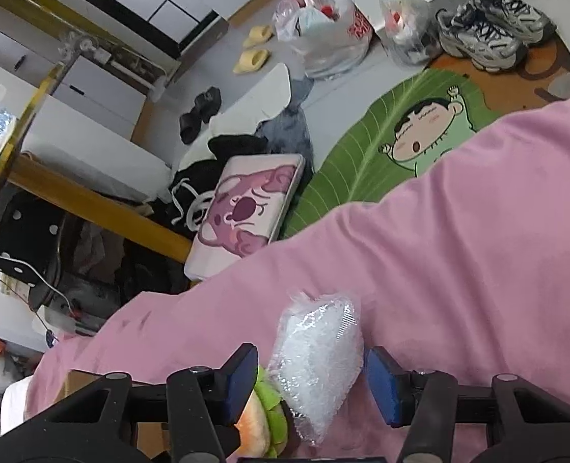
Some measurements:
Let me know the depth of the burger plush at (263,423). No need to be exact. Say it as you would aloud. eighteen centimetres
Let me know the depth of pixel (388,290). No need to be exact. Say it as you would aloud. eighteen centimetres
Let me know the depth of pixel (261,417). No need to be exact. Say it as you would aloud. eighteen centimetres
Let me know the depth of pixel (396,274). No need to be exact. Say it as you would aloud. eighteen centimetres
Let me know the depth of pixel (152,98). No need to be exact. Say it as you would aloud. two hundred sixty centimetres
Let me know the depth of pixel (557,39). No need to be exact. Say it as you would aloud. sixty-one centimetres
Pixel (350,51) is how far from the camera? No need to be exact. Say it as you would aloud. one hundred three centimetres
